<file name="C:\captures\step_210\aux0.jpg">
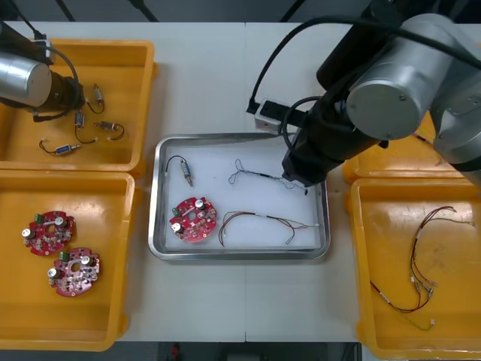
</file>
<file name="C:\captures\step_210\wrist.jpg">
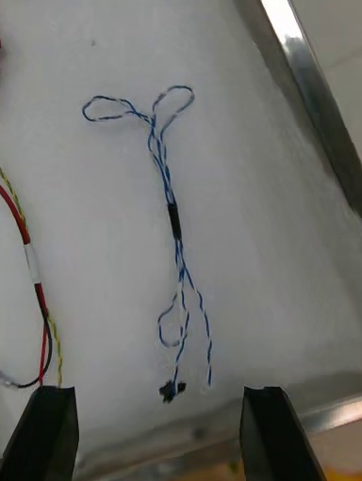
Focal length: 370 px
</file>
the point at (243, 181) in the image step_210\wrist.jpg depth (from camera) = 19.5 centimetres.
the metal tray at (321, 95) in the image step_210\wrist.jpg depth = 17.7 centimetres.
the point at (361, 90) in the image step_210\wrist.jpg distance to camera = 18.5 centimetres.
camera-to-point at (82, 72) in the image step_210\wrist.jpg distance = 19.1 centimetres.
